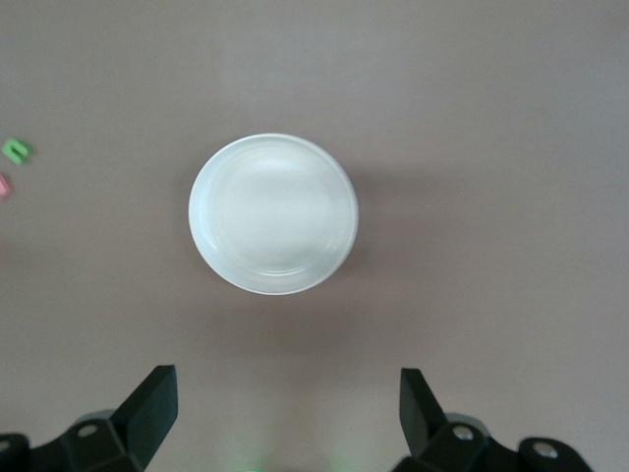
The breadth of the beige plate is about 20.2 cm.
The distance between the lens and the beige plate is 47.4 cm.
